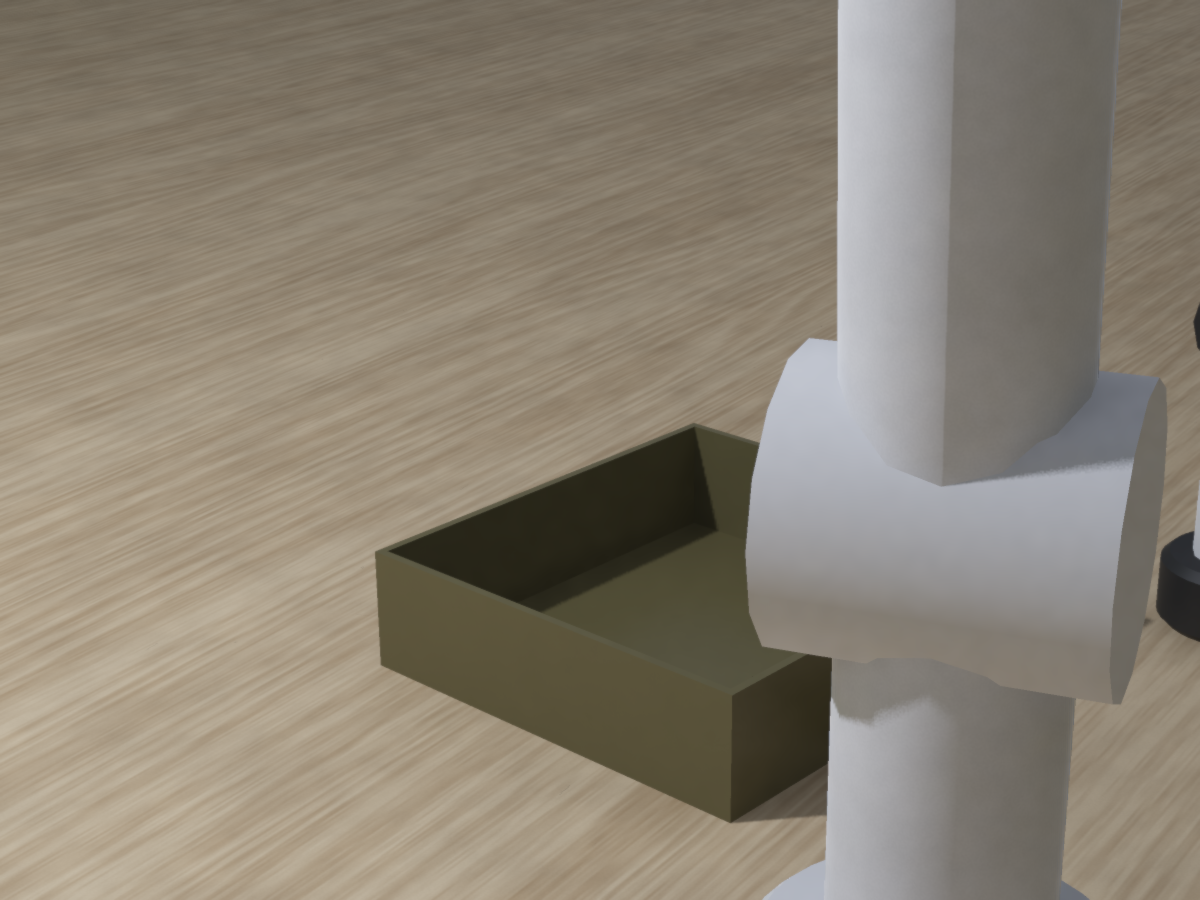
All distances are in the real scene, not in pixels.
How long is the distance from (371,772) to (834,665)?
0.286 meters

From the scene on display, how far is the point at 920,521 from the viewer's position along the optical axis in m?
0.624

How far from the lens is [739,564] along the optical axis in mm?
1098

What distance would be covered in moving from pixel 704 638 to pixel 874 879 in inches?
13.33

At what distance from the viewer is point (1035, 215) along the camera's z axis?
586 mm

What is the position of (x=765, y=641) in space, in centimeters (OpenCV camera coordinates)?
(5.2, 6.0, 67.2)

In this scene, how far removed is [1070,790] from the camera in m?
0.889

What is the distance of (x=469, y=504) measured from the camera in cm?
118.4

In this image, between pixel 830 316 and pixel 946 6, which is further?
pixel 830 316

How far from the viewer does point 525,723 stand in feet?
3.083

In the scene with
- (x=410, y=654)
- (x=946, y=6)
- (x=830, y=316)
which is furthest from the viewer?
(x=830, y=316)

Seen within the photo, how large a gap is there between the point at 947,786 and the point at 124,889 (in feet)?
1.118

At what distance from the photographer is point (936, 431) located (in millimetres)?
616

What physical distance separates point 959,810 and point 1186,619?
0.389m

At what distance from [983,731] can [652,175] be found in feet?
4.194

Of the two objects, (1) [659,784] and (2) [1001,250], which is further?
(1) [659,784]

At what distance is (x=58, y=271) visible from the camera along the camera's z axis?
1621 mm

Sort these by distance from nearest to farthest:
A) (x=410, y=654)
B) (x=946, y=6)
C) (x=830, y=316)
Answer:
(x=946, y=6), (x=410, y=654), (x=830, y=316)

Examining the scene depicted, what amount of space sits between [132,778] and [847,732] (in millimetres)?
360

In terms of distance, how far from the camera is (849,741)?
2.233 feet

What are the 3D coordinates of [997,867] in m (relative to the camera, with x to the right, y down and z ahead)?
(0.125, 0.132, 0.673)

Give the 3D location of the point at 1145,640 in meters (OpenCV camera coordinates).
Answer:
(0.260, 0.091, 1.019)
